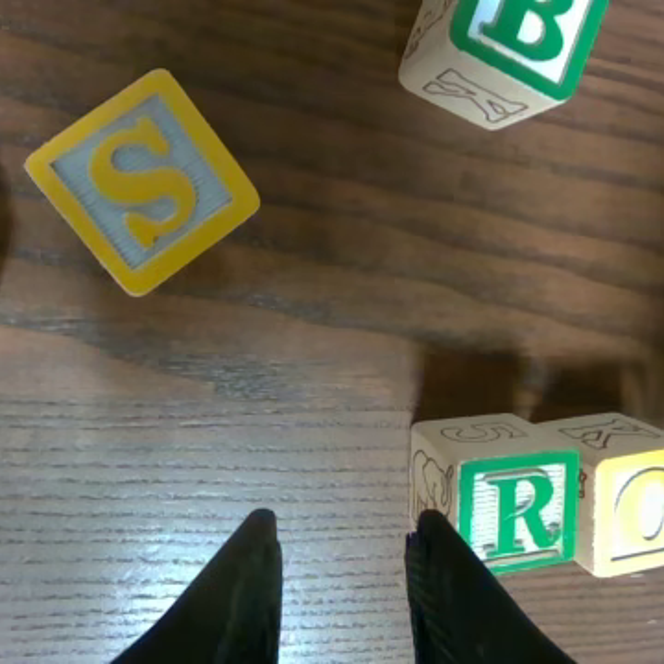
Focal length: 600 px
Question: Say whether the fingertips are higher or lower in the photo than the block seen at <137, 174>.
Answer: Lower.

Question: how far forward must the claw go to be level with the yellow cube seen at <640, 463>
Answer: About 4.1 cm.

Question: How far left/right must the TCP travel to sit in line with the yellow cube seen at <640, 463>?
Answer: Right: 7.1 cm.

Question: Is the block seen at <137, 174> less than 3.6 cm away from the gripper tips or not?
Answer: No.

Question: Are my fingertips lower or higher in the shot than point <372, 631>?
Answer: Higher.

